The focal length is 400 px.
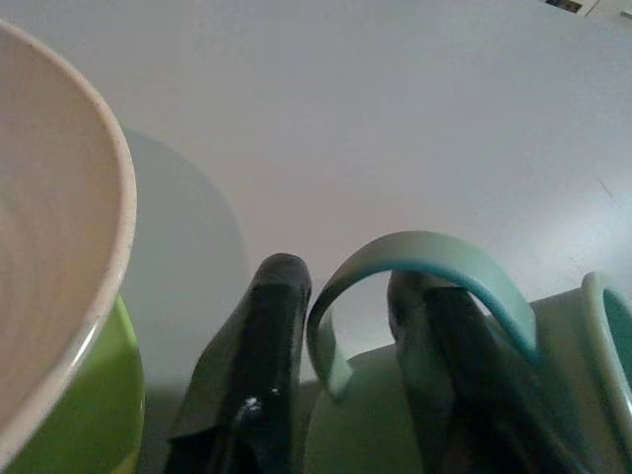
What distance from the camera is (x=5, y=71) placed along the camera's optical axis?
4.60 inches

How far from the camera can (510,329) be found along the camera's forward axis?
78 millimetres

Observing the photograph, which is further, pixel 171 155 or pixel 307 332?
pixel 171 155

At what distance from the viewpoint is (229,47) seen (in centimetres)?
26.1

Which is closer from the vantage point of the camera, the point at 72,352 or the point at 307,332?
the point at 72,352

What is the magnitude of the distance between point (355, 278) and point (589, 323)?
0.047 meters

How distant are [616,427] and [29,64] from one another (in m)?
0.165

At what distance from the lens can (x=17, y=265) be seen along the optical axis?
12.0cm

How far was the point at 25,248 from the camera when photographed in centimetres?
12.1

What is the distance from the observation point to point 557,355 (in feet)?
0.254

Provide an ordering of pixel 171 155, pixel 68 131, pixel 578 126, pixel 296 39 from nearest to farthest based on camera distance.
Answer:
pixel 68 131 < pixel 171 155 < pixel 296 39 < pixel 578 126

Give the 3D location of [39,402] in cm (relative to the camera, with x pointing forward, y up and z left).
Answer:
(6.6, -2.7, 4.6)

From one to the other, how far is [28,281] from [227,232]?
0.077 meters

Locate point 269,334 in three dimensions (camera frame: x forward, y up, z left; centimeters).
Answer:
(6.6, -1.6, 0.8)

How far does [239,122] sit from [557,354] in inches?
7.52

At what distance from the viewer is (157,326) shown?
14.0cm

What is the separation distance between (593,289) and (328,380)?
0.062 m

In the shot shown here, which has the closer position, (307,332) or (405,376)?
(405,376)

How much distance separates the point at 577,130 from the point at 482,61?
10.9 centimetres

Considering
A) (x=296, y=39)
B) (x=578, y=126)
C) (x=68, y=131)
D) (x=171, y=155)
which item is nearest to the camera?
(x=68, y=131)

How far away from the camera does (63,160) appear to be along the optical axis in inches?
4.51

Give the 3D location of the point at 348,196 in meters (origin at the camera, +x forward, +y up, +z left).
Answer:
(0.216, 0.022, -0.016)

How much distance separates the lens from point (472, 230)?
0.238m
